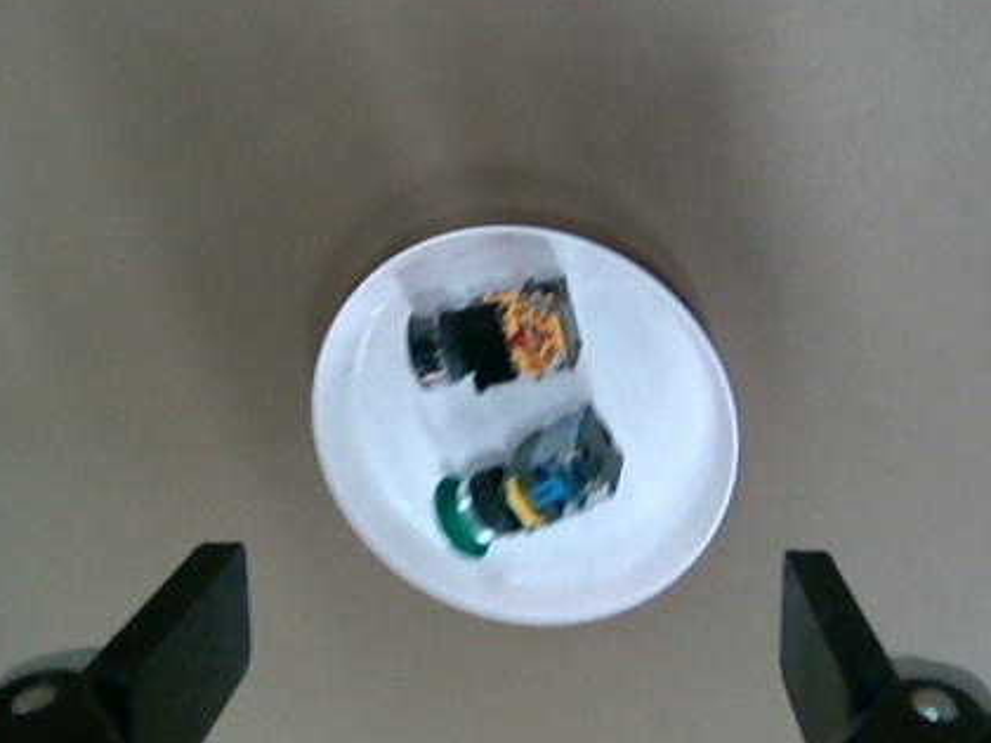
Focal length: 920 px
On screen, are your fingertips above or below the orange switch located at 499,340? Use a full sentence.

The fingertips appear below the orange switch located at 499,340 in the photo.

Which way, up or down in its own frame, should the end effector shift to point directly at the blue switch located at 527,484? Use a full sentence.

For pointing at the blue switch located at 527,484, the required vertical shift in the gripper's own frame is down.

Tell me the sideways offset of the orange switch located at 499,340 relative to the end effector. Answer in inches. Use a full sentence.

The TCP must translate sideways to align with the orange switch located at 499,340, by 0.8in to the left.

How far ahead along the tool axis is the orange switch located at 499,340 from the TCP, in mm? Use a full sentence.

Moving straight along its axis, the tool tip reaches the level of the orange switch located at 499,340 after 203mm.

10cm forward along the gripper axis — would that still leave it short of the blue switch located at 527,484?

yes

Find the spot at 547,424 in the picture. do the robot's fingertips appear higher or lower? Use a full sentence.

The robot's fingertips are lower in the picture.

